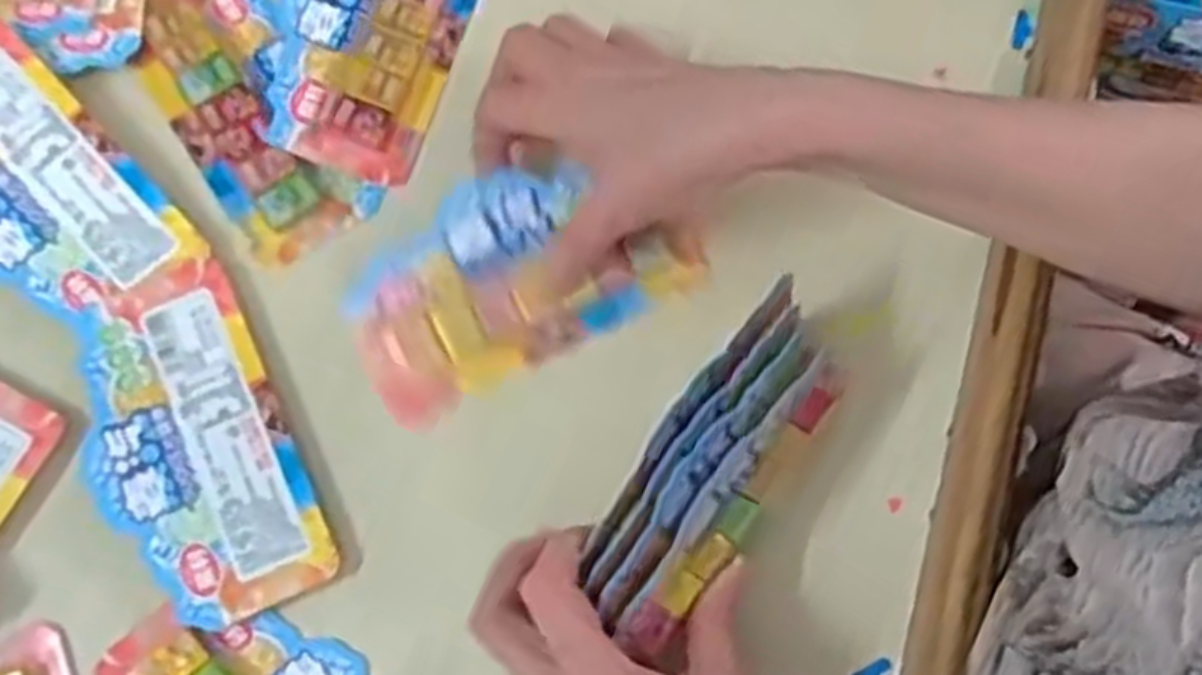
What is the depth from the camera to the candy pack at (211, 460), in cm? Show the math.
Edge pixels: (127, 293), (256, 614)
True size across the view ≈ 14.1 cm
Size in pixels = √((256 − 127)² + (614 − 293)²) = 346 px
Focal length ≈ 1100 px
Distance = focal length × true size / size in pixels = 1100 × 14.1 / 346 = 44.8 cm
